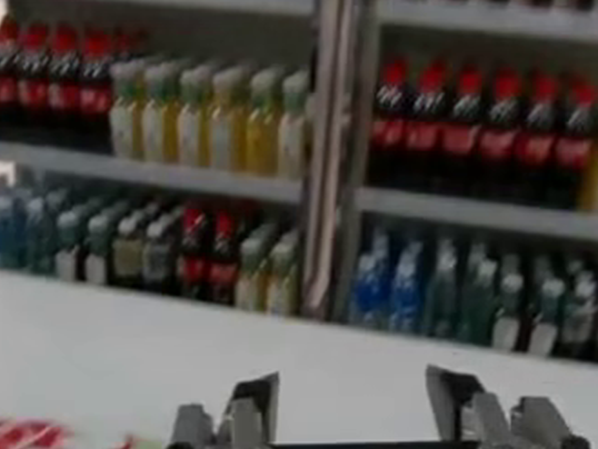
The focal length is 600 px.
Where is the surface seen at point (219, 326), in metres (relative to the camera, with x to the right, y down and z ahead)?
(-0.066, 0.086, 0.509)

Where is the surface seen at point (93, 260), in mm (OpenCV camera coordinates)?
(-455, 83, 1377)

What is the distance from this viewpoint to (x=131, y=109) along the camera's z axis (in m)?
1.265

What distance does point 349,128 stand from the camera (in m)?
1.147

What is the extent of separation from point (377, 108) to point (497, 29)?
0.252 meters

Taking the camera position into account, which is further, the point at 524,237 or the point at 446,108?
the point at 524,237

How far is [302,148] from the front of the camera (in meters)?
1.204

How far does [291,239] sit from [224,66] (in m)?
0.402

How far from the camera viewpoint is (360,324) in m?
1.256

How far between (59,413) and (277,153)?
2.873ft

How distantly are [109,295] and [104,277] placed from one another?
0.871 meters

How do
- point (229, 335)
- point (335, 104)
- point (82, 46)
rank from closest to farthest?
1. point (229, 335)
2. point (335, 104)
3. point (82, 46)

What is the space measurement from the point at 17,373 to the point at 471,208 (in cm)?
88.4

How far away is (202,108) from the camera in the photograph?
1.242 m

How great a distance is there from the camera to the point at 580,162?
3.582ft

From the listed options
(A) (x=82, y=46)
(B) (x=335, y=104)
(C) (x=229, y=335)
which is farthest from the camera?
(A) (x=82, y=46)

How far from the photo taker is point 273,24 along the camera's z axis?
1440 mm

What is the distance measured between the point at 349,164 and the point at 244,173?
0.223 meters

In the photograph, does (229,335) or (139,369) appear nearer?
(139,369)

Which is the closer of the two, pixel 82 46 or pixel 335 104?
pixel 335 104

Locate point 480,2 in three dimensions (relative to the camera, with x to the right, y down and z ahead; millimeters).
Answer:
(327, -396, 1080)

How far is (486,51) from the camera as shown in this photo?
4.386 ft

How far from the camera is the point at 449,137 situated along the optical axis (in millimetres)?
1133
